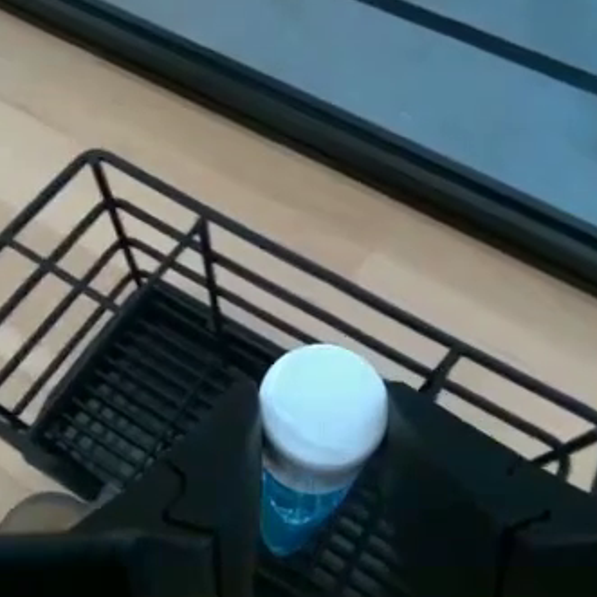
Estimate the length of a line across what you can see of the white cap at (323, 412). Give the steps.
Real size ≈ 2.2 cm
Edges: (323, 345), (323, 469)
Size in pixels = 469 − 345 = 124 px
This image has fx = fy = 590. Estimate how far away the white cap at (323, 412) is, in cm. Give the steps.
Distance = focal length × real size / size in pixels = 590 × 2.2 / 124 = 10.5 cm
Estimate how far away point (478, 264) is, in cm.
26.4
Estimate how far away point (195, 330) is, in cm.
23.8
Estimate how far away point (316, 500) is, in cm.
11.1
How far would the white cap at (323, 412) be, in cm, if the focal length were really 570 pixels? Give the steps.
Distance = focal length × real size / size in pixels = 570 × 2.2 / 124 = 10.1 cm
